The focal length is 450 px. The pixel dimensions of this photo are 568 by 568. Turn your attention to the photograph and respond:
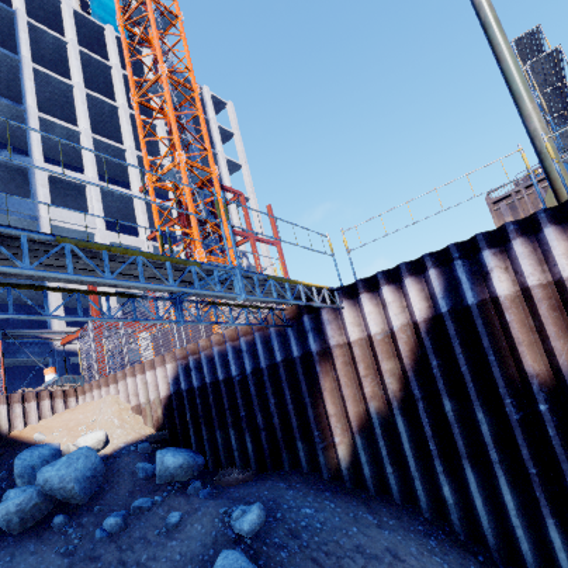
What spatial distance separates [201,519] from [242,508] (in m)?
0.97

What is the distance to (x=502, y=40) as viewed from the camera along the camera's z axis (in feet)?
34.0

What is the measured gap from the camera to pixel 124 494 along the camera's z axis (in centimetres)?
1009

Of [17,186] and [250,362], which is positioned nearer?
[250,362]

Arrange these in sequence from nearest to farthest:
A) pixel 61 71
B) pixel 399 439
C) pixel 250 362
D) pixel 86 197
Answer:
1. pixel 399 439
2. pixel 250 362
3. pixel 86 197
4. pixel 61 71

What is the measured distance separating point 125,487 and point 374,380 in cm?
642

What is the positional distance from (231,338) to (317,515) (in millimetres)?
4931

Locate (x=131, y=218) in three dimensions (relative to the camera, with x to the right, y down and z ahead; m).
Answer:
(-13.01, -5.45, 36.98)

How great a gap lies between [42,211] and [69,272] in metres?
25.1

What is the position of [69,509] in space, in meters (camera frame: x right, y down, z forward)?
(-5.00, 5.25, 9.72)

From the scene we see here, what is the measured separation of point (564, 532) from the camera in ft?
25.7

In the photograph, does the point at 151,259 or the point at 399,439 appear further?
the point at 399,439

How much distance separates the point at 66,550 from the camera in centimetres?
844

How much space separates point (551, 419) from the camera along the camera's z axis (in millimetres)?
8034

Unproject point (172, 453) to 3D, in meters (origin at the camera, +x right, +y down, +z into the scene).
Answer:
(-2.77, 4.16, 10.60)

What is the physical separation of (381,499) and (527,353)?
13.2 feet

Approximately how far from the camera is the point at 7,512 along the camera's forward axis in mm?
9142

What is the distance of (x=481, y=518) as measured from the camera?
840cm

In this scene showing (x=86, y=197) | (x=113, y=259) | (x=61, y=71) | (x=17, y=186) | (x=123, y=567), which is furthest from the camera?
(x=61, y=71)

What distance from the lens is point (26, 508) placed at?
929 cm

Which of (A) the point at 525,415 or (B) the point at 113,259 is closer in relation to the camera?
(B) the point at 113,259

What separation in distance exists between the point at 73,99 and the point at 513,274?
35.1 metres

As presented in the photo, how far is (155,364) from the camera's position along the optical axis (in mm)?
13546
